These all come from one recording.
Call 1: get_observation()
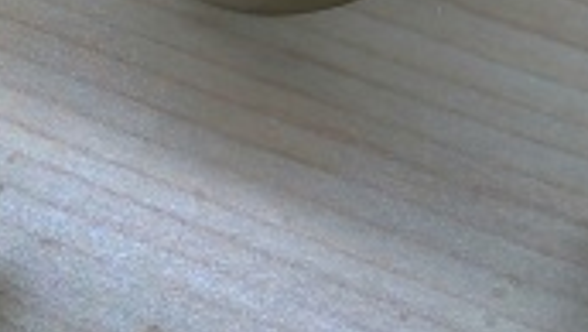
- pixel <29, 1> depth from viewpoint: 11.8 cm
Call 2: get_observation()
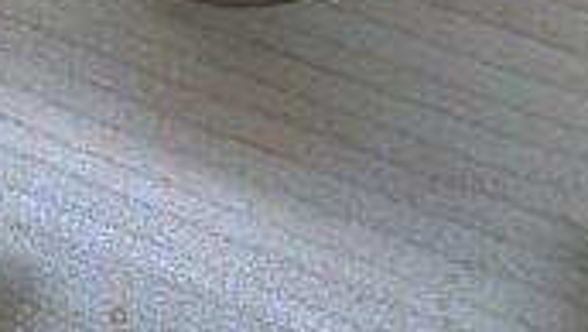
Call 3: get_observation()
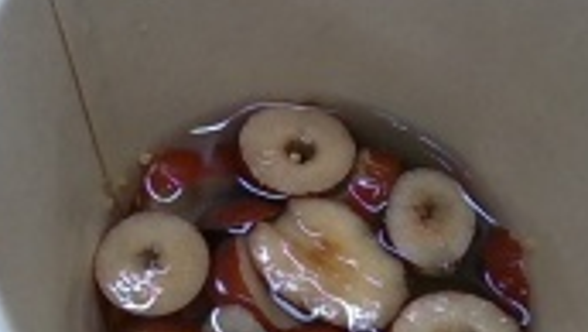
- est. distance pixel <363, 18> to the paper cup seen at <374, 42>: 0.5 cm
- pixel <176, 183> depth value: 11.8 cm
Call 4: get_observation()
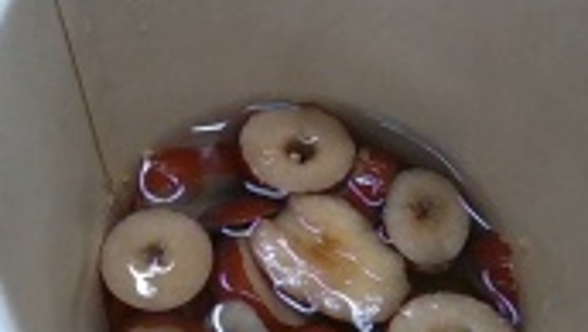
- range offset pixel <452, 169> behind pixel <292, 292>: 3.4 cm
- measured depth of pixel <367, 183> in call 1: 10.8 cm
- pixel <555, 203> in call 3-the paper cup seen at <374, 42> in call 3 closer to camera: pixel <555, 203> in call 3
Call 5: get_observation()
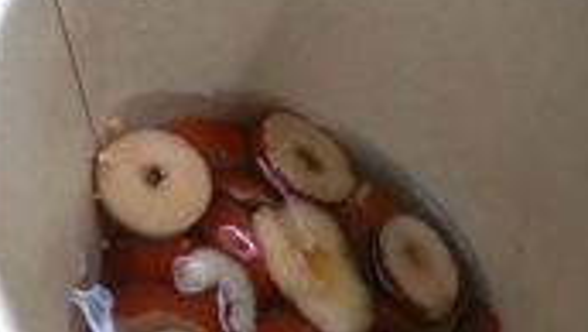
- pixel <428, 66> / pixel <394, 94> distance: 1.1 cm
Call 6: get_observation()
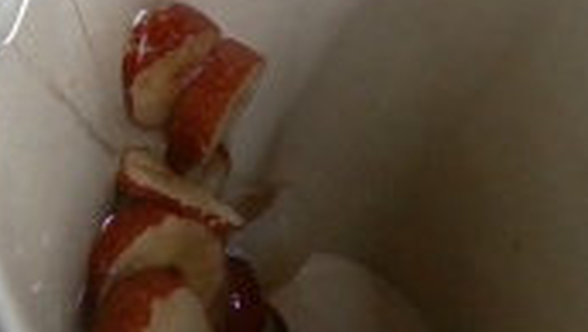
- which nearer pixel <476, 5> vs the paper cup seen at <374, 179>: pixel <476, 5>
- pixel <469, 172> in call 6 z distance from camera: 12.2 cm
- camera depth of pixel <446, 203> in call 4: 12.7 cm
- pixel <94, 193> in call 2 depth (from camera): 10.7 cm
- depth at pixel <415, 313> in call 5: 11.5 cm
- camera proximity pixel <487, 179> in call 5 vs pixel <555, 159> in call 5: pixel <555, 159> in call 5
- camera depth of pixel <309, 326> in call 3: 9.8 cm
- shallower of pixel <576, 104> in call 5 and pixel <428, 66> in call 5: pixel <576, 104> in call 5
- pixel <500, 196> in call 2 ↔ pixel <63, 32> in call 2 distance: 7.3 cm
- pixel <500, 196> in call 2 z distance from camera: 11.1 cm
